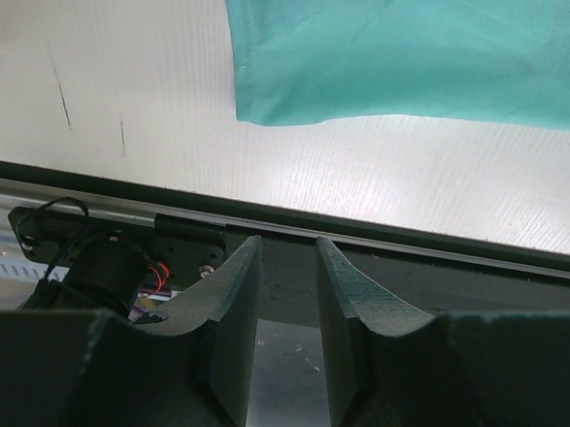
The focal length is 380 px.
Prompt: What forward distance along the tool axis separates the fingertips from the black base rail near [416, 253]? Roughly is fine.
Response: 10 cm

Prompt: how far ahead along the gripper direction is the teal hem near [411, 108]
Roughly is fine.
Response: 13 cm

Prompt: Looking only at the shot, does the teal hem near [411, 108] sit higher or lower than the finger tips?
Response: higher

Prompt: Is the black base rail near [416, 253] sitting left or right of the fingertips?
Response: right

